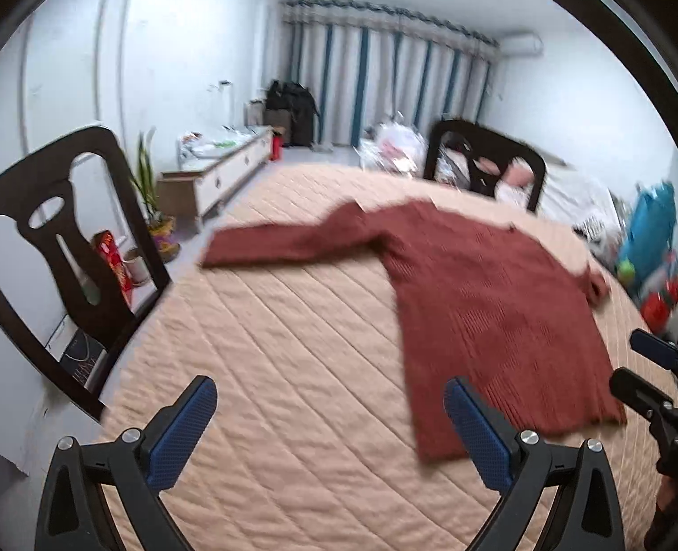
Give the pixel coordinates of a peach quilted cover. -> <289, 392>
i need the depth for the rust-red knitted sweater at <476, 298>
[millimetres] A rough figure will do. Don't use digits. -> Two hundred fifty-six millimetres.
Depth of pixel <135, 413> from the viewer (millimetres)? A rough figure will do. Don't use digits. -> One hundred thirty-one millimetres.
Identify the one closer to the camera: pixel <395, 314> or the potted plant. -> Pixel <395, 314>.
